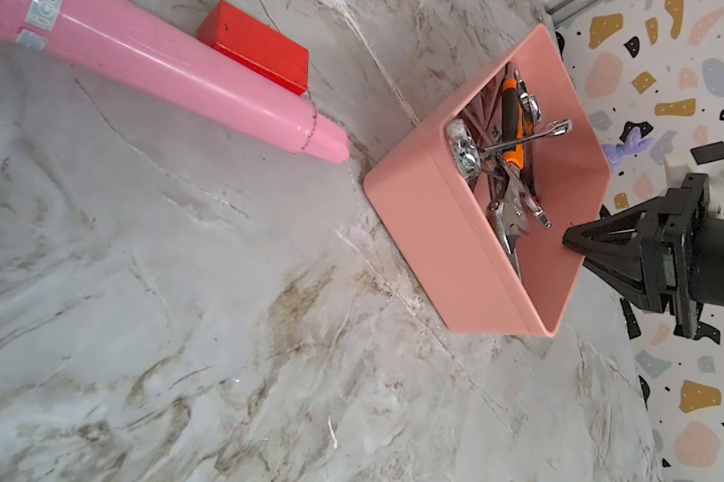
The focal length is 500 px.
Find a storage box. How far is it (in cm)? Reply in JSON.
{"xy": [429, 209], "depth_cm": 32.5}
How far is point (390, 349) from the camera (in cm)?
33.7
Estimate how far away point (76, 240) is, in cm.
21.8
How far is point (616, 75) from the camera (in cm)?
71.2
